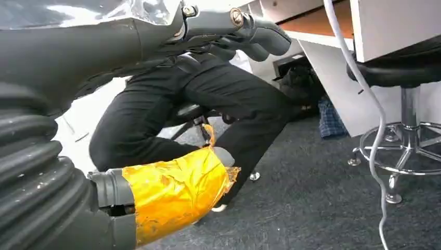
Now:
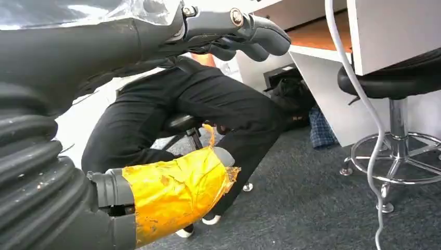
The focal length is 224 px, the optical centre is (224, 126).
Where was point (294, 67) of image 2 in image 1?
[303, 55]
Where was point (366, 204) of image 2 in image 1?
[373, 194]
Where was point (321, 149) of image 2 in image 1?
[330, 139]
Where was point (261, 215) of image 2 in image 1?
[267, 203]
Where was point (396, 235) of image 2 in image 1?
[402, 226]
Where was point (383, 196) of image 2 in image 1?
[391, 186]
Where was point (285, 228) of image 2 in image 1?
[290, 216]
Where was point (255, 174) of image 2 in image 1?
[262, 163]
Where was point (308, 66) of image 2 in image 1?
[317, 55]
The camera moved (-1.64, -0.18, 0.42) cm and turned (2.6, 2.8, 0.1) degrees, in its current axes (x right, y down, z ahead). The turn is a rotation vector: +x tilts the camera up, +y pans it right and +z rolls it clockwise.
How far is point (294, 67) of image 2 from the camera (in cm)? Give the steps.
Match in image 1: (303, 55)
Lens distortion: small
With the camera's turn undone = (303, 55) rotated by (-2.6, -2.8, -0.1) degrees = (290, 67)
Parallax in x = 290 - 294 = -4 px, too small to triangulate
Estimated depth: about 129.4 cm
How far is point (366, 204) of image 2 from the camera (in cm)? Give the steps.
Match in image 1: (373, 194)
Lens distortion: small
With the camera's turn undone = (373, 194) rotated by (-2.6, -2.8, -0.1) degrees = (360, 203)
Parallax in x = 360 - 366 = -6 px, too small to triangulate
Estimated depth: about 72.3 cm
